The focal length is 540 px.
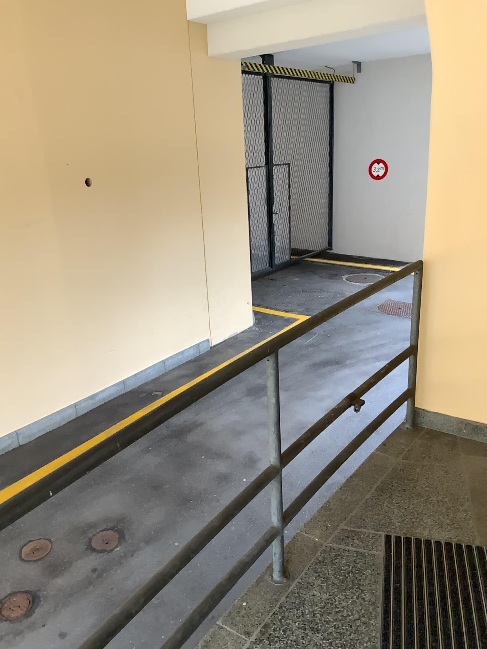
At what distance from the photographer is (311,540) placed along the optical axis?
2.17 metres

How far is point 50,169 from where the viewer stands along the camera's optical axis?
464 centimetres

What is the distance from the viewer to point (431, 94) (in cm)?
255

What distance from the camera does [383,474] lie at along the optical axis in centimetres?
261

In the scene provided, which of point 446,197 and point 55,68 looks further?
point 55,68

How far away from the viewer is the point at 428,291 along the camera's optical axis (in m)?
2.79

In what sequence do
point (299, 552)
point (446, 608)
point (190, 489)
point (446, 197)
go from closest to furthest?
point (446, 608)
point (299, 552)
point (446, 197)
point (190, 489)

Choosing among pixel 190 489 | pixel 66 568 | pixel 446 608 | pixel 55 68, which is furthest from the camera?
pixel 55 68

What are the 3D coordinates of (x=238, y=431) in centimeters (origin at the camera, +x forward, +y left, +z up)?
(482, 4, -101)

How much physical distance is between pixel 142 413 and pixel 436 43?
7.23ft

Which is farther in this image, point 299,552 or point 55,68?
point 55,68

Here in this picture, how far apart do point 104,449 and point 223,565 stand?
2.06m

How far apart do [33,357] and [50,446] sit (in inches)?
31.8

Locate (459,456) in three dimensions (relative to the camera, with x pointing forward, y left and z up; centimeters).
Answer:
(269, -108, -69)

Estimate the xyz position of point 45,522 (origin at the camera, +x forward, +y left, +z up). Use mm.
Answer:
(3768, 1374, -1432)

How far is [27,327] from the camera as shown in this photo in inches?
184

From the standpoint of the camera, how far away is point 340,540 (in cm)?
217

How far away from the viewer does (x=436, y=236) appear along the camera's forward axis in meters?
2.71

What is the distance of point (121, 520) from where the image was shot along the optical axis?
3736 millimetres

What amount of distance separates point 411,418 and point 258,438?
6.24 feet

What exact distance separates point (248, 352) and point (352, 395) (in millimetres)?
903

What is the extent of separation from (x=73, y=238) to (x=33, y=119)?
1048mm

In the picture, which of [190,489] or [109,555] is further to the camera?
[190,489]
